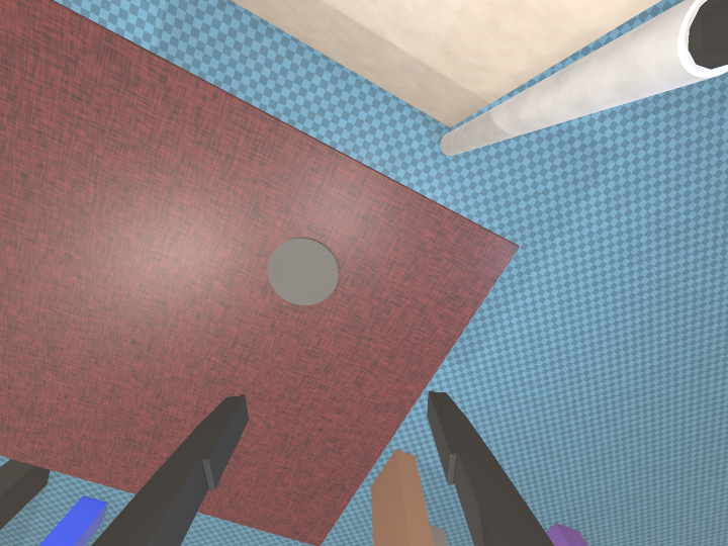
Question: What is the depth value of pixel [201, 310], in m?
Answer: 0.407 m

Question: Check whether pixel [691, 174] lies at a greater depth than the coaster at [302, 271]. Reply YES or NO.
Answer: YES

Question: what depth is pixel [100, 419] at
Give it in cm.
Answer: 46.3 cm

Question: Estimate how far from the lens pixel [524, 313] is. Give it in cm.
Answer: 142.8 cm

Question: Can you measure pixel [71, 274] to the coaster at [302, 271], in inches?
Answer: 12.6 in

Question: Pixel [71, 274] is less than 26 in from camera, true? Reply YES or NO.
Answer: YES

